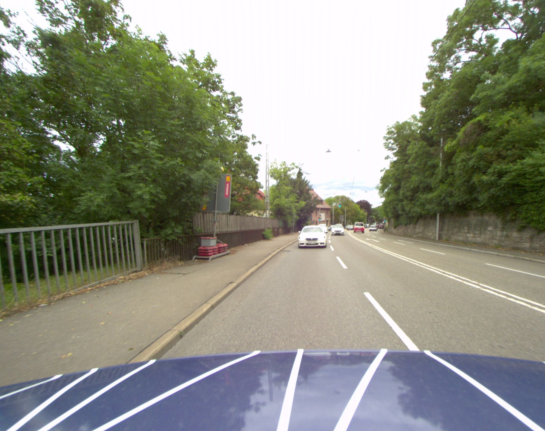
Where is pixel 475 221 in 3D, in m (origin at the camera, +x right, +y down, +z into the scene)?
(14.49, 0.39, 15.92)

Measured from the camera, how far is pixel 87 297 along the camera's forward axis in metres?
5.44

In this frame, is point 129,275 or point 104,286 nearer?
point 104,286

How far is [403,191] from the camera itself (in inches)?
1089

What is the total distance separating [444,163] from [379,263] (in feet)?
48.4

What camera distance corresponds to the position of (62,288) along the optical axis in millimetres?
5146

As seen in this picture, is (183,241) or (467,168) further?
(467,168)

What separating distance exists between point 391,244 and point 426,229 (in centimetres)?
915

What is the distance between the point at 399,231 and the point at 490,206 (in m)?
22.8

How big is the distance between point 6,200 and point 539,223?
1927cm

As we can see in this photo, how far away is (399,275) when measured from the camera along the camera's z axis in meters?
7.21

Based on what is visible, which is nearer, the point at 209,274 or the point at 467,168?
the point at 209,274

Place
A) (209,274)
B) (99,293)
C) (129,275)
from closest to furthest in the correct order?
(99,293) → (129,275) → (209,274)

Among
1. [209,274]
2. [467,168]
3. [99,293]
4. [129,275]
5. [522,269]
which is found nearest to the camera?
[99,293]

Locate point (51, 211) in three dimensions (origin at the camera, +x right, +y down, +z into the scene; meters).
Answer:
(-5.80, -0.09, 7.35)

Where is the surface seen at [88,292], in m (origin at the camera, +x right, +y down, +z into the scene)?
(-3.78, 1.63, 5.59)

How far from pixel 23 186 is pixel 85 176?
7.66 ft

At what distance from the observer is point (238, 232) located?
15486mm

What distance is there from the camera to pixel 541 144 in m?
10.3

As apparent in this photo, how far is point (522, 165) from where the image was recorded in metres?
11.0

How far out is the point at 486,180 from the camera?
40.9 feet

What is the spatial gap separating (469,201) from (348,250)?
30.8 ft

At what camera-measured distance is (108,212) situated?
7126 millimetres
